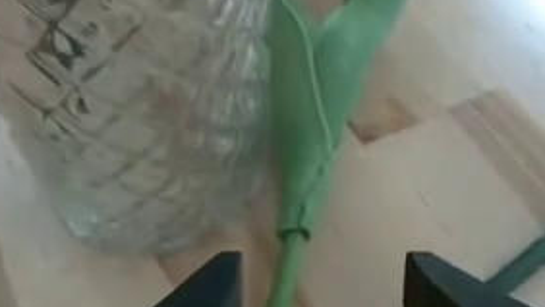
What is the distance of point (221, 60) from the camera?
104mm

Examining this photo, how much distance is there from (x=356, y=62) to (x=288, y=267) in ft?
0.172

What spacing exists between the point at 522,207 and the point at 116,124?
3.78 inches

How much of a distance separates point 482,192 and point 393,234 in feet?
0.083

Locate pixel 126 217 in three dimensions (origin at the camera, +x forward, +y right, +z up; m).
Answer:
(0.126, -0.029, -0.013)

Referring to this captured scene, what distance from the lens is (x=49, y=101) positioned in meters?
0.099

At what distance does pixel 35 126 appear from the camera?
105mm

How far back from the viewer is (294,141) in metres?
0.145

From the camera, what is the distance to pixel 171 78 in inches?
3.92

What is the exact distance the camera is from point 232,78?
0.357 feet

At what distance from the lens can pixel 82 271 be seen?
5.37 inches

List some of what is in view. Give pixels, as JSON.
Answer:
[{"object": "cut-glass vase", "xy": [105, 12]}]

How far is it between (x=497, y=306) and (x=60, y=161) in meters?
0.077

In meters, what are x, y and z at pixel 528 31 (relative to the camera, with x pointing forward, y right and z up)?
(0.181, 0.074, 0.035)

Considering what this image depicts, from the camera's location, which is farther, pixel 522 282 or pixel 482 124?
pixel 482 124

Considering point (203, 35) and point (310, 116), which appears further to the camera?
point (310, 116)

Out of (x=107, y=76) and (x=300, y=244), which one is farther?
(x=300, y=244)

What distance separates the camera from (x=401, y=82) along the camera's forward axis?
169 millimetres
